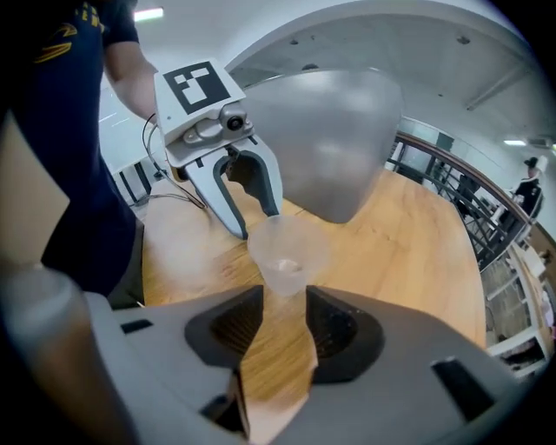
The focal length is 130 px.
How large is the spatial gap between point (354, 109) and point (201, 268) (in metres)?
0.305

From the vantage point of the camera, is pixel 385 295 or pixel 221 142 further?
pixel 385 295

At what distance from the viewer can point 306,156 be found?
8.37 inches

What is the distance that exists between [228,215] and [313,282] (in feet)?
0.446

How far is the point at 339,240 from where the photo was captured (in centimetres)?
22.0

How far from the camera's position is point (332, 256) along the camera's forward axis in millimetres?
194

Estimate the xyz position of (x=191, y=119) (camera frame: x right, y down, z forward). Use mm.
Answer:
(-84, -92, 85)

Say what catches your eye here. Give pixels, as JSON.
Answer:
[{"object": "cup", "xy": [287, 255]}]

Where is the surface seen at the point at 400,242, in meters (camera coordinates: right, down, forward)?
(0.232, 0.043, 0.210)

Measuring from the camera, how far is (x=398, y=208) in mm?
300

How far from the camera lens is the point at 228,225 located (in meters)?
0.126

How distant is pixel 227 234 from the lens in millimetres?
227

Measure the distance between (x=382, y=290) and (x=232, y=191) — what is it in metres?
0.388

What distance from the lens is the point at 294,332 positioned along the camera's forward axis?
0.119m

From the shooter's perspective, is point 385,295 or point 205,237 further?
point 205,237

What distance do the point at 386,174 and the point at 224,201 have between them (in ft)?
2.312

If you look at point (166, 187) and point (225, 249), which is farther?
point (166, 187)

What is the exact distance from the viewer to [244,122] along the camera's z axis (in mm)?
114
